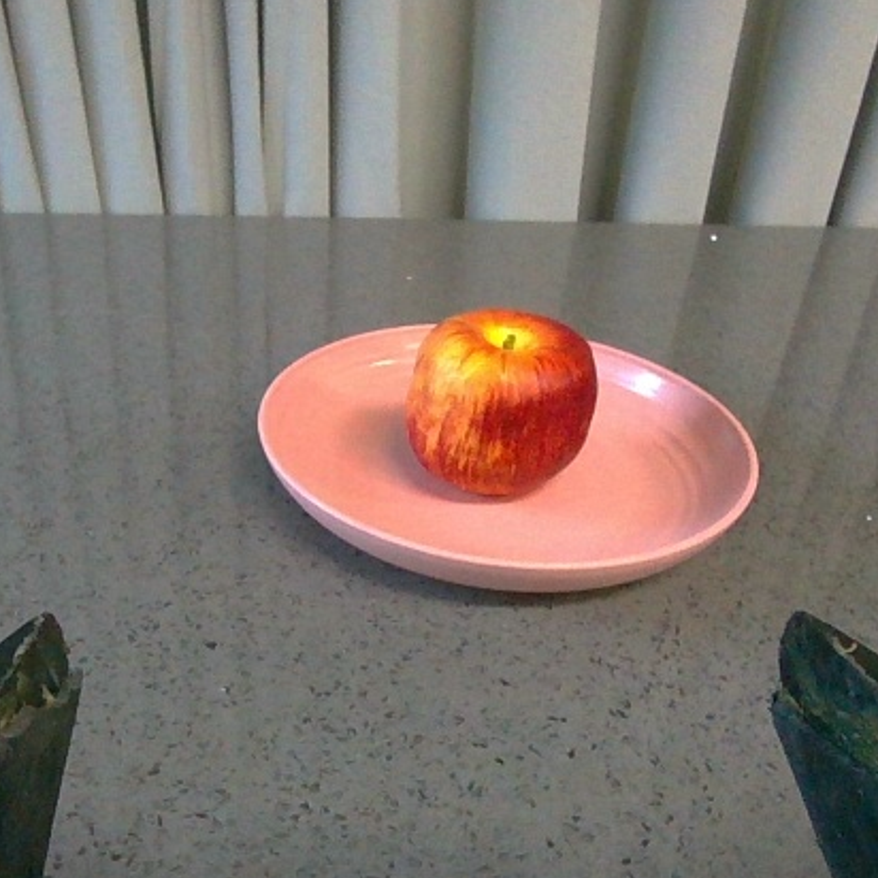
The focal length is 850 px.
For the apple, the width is 66 mm.
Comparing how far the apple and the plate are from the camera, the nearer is the apple.
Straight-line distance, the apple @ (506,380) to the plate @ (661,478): 95 mm.
